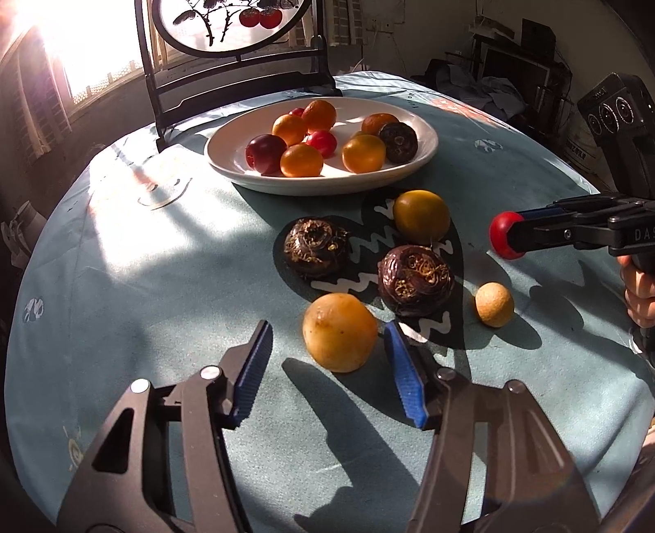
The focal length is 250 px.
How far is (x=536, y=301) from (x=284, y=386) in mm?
182

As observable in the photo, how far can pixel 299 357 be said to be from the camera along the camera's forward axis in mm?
127

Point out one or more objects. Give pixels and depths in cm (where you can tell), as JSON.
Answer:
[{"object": "small tan fruit", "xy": [494, 304], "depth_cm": 12.1}, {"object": "pale orange fruit", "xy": [340, 332], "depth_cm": 10.3}, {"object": "tabletop", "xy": [123, 295], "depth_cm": 14.6}, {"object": "white plate", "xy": [229, 164]}, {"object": "yellow-green fruit", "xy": [422, 216], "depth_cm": 15.7}]

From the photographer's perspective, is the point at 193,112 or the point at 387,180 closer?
the point at 387,180

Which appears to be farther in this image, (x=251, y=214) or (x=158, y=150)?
(x=158, y=150)

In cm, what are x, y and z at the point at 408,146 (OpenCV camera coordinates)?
(7.9, -11.1, 22.0)

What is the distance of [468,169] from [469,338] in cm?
20.9

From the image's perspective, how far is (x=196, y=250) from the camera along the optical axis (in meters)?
0.176

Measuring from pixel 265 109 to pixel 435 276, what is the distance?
0.327 meters

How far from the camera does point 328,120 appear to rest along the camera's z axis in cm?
26.5

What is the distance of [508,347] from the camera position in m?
0.120

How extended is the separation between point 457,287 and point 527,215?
0.073 metres

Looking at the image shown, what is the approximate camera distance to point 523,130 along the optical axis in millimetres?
694

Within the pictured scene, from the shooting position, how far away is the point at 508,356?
0.380 ft

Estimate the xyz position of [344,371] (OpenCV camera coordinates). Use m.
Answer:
(0.008, 0.053, 0.111)

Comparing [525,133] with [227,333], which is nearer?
[227,333]

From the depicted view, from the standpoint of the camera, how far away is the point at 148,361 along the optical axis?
11.8 centimetres

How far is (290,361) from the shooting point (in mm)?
125
